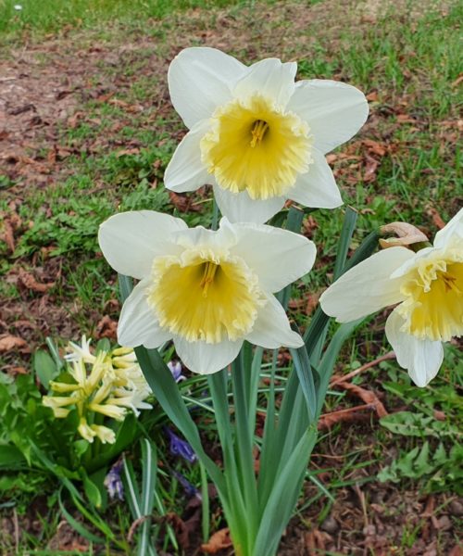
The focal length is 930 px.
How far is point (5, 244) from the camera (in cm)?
89.8
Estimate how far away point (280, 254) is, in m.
0.392
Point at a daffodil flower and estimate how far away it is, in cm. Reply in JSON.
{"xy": [205, 284], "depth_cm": 41.4}
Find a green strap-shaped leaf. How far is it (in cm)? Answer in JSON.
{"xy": [306, 379], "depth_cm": 43.4}
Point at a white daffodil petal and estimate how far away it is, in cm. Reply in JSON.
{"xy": [366, 286], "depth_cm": 39.4}
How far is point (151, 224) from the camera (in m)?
0.395
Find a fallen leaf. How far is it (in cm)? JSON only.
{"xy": [365, 397], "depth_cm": 67.8}
